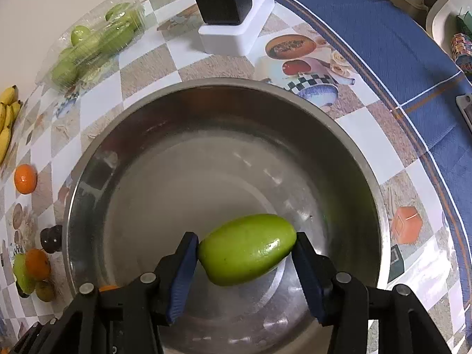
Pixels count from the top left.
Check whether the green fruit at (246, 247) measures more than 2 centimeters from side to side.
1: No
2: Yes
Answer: 2
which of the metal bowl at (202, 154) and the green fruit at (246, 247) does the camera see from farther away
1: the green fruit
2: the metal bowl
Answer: 2
